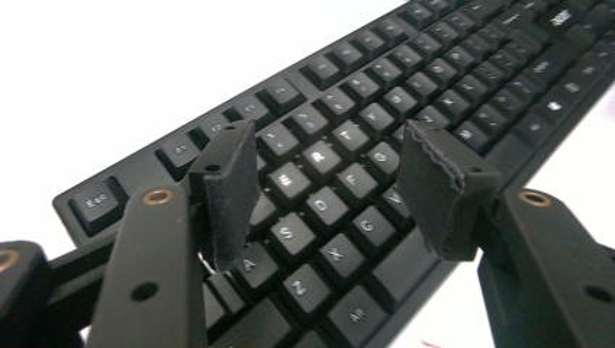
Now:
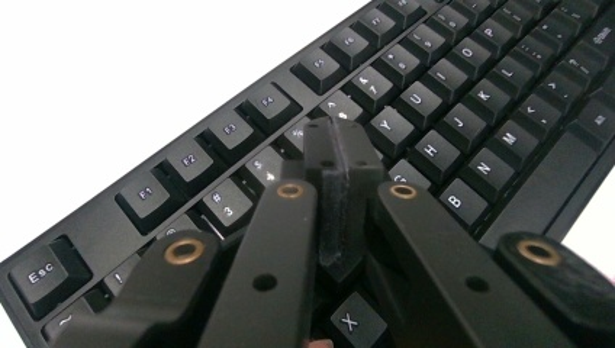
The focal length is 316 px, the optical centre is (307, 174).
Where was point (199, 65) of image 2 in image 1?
[222, 63]
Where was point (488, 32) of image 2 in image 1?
[454, 56]
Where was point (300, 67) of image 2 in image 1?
[307, 68]
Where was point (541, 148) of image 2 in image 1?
[489, 143]
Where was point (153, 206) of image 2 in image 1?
[186, 159]
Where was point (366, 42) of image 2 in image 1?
[360, 54]
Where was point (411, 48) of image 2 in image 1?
[394, 62]
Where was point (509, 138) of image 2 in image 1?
[467, 134]
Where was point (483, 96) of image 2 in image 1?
[448, 102]
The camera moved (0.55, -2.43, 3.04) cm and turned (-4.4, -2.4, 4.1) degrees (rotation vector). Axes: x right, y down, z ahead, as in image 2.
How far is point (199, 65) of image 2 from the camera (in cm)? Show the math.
In image 1: (222, 63)
Lens distortion: small
With the camera's turn undone = (222, 63) rotated by (4.4, 2.4, -4.1) degrees = (225, 42)
Shift in x = 225 - 199 = 26 px
Pixels from centre = 225 - 307 = -82 px
Depth = (focal length · move right - pixels from centre · move ahead) / shift = (316 · 0.55 - (-82) · 3.04) / 26 = (173.8 - (-249.28)) / 26 = 423.08 / 26 = 16.3 cm
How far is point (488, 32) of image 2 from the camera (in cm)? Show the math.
In image 1: (454, 56)
Lens distortion: small
With the camera's turn undone = (454, 56) rotated by (4.4, 2.4, -4.1) degrees = (466, 13)
Shift in x = 466 - 488 = -22 px
Pixels from centre = 466 - 307 = 159 px
Depth = (focal length · move right - pixels from centre · move ahead) / shift = (316 · 0.55 - 159 · 3.04) / (-22) = (173.8 - 483.36) / (-22) = -309.56 / (-22) = 14.1 cm
